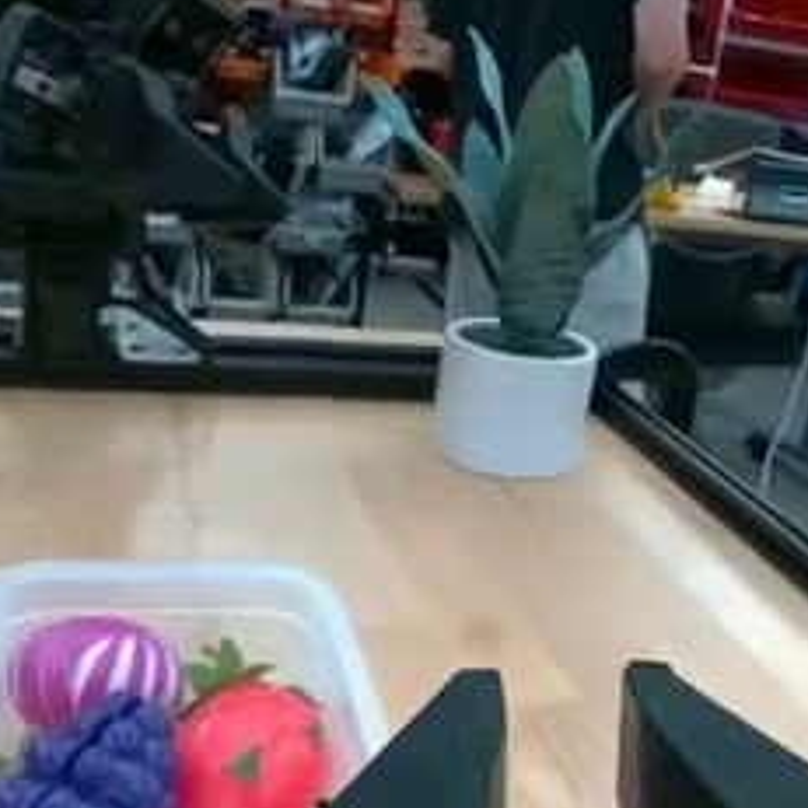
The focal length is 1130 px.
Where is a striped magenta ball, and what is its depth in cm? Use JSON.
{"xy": [89, 655], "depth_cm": 35.2}
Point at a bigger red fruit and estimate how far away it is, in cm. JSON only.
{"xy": [253, 739], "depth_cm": 32.3}
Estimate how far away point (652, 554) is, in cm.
60.3
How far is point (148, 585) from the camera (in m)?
0.40
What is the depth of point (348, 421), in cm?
73.4
